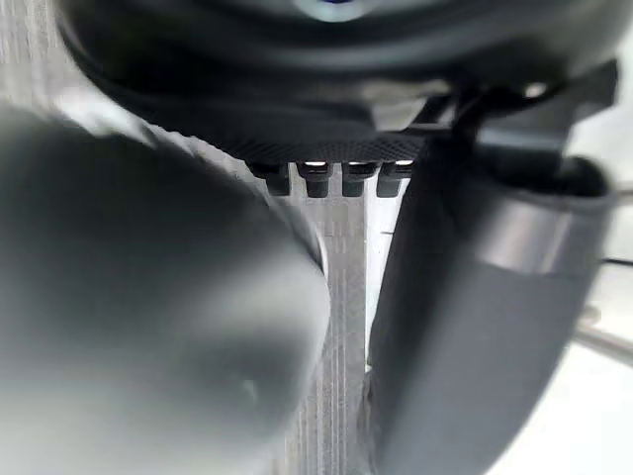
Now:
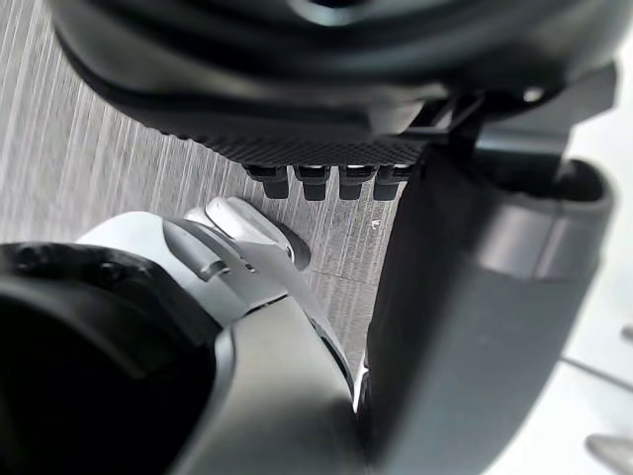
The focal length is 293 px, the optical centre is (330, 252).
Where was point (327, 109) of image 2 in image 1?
on the gripper
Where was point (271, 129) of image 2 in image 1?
on the gripper
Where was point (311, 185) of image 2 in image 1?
on the gripper
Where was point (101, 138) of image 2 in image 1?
hidden
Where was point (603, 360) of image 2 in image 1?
hidden
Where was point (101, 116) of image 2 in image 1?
hidden
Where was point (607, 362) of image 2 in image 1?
hidden
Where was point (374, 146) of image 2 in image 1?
on the gripper
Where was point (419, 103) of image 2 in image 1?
on the gripper
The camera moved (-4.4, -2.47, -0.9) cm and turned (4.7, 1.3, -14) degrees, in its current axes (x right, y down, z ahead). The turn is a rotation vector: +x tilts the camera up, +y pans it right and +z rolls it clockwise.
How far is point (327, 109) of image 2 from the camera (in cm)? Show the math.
Match in image 1: it moves with the camera, so can't triangulate
Depth ≈ 5.3 cm
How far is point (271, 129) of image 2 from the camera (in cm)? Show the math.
Match in image 1: it moves with the camera, so can't triangulate
Depth ≈ 6.2 cm
